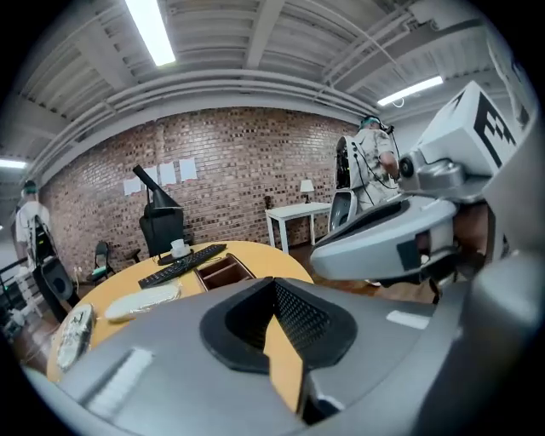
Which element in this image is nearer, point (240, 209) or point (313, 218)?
point (240, 209)

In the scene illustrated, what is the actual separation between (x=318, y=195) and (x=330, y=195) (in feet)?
1.014

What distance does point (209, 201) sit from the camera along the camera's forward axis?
5.429ft

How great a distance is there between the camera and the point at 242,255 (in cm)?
58.6

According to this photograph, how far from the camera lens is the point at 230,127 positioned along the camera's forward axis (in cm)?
159.0

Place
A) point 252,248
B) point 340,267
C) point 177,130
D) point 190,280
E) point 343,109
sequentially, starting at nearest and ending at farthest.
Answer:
point 340,267 < point 190,280 < point 252,248 < point 177,130 < point 343,109

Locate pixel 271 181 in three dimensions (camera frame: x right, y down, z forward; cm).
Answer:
(-0.9, -51.1, 188.6)

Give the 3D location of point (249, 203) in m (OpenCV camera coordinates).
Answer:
(-0.316, -0.184, 1.830)

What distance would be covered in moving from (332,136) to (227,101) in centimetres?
197.3

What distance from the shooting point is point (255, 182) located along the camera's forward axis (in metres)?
1.813

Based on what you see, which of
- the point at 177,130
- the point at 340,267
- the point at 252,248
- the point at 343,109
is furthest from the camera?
the point at 343,109

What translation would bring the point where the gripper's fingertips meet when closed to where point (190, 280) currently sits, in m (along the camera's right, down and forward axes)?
(-0.312, 0.189, 0.293)

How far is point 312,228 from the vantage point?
7.080ft

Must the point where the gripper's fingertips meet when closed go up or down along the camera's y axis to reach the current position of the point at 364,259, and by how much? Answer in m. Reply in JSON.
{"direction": "up", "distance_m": 0.028}

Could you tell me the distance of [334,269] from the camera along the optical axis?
8.2cm

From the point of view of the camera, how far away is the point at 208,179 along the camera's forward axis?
1608 millimetres

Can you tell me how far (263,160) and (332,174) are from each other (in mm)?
1342

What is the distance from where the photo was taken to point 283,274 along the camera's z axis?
1.294 feet

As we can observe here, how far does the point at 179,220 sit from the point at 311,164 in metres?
2.122

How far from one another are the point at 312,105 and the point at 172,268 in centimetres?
300.5

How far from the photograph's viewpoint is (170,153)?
138.7cm

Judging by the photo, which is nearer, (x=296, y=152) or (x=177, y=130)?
(x=177, y=130)

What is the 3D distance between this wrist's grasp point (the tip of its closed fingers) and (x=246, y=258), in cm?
47.1

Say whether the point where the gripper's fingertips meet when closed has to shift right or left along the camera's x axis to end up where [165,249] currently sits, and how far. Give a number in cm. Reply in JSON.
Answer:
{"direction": "left", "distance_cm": 117.2}

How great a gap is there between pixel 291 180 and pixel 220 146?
1.180 meters

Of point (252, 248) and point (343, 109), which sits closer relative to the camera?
point (252, 248)

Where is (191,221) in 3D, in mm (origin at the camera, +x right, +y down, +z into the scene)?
(-1116, 84, 1607)
